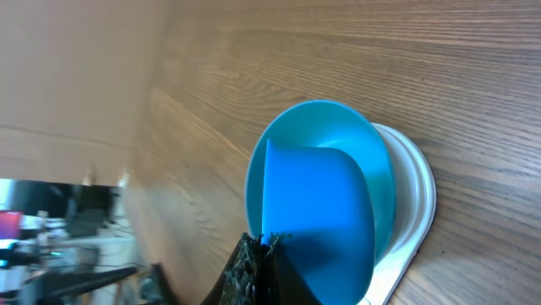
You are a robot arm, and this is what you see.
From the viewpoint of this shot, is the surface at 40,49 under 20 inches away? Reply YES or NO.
NO
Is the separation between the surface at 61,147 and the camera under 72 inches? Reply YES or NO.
YES
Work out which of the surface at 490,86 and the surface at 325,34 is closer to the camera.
the surface at 490,86
